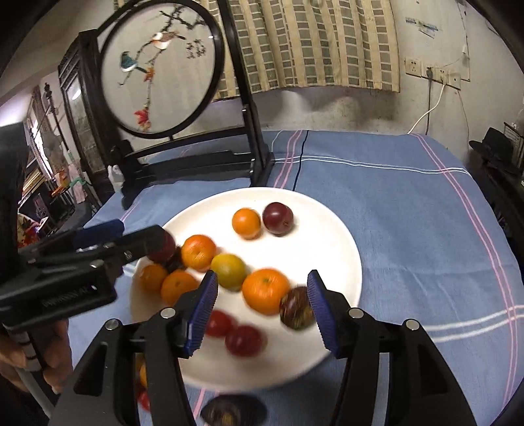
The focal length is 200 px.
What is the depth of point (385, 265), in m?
0.19
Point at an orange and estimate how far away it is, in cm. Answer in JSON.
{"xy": [264, 287], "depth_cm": 16.5}
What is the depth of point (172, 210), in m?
0.35
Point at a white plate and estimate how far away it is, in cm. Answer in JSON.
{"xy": [321, 243], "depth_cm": 22.4}
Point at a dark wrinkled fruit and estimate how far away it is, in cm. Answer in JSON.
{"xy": [297, 315], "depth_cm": 14.7}
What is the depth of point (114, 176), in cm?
98.0
